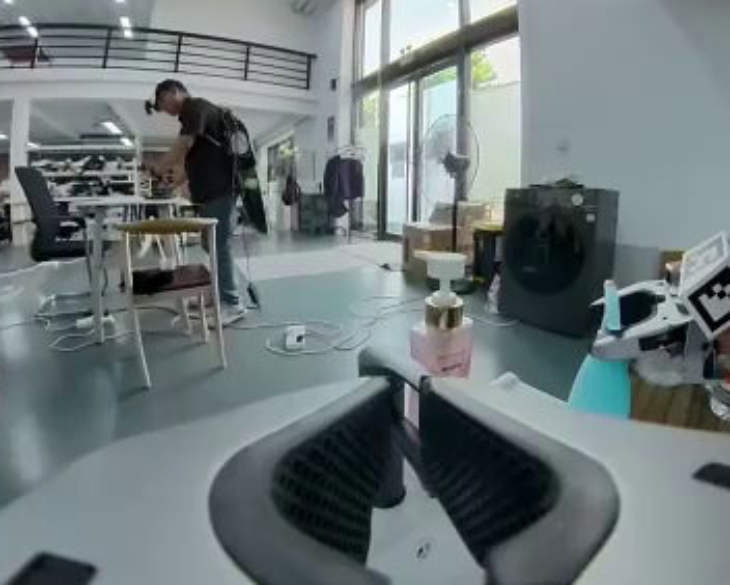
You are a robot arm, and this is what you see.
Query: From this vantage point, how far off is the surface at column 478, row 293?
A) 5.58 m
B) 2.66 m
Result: B) 2.66 m
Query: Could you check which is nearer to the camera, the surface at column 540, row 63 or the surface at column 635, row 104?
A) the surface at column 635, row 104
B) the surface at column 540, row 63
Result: A) the surface at column 635, row 104
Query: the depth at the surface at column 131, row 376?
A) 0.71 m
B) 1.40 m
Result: B) 1.40 m
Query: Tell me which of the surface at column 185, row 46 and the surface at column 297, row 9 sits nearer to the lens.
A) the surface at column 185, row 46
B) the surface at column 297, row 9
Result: A) the surface at column 185, row 46
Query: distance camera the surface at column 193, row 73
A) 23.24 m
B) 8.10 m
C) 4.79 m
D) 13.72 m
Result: C) 4.79 m
